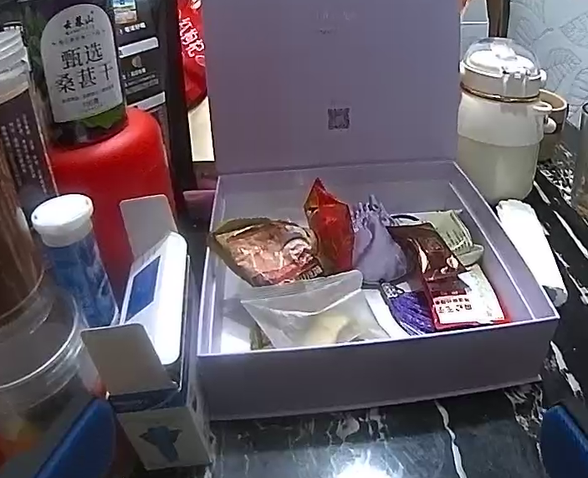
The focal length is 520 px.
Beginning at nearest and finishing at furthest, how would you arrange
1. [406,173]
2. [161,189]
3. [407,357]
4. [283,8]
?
[407,357], [161,189], [283,8], [406,173]

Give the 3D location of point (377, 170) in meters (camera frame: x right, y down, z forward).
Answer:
(0.075, -0.062, 0.457)

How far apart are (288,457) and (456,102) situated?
0.33 m

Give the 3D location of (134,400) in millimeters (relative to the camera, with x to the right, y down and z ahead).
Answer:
(-80, 79, 238)

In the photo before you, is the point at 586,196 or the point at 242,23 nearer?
the point at 242,23

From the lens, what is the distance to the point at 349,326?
334 millimetres

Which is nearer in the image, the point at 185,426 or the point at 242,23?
the point at 185,426

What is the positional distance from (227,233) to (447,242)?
17.5cm

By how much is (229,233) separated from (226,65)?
0.15 m

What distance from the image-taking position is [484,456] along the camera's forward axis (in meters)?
0.27

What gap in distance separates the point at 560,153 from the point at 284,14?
1.364ft

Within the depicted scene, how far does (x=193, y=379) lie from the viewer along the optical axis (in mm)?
269

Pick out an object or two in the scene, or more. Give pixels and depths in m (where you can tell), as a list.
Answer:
- white roll (527, 237)
- clear pouch (318, 316)
- small blue-and-white carton (159, 379): 0.232 m
- open lilac box (368, 371): 0.288 m
- purple pouch (376, 245): 0.397 m
- cream pot (502, 136): 0.436 m

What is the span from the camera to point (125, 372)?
22.6 centimetres

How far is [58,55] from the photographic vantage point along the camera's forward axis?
0.843 ft

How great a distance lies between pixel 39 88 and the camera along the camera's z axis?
0.889ft

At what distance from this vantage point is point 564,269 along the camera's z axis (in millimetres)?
405

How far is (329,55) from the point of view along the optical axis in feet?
1.34
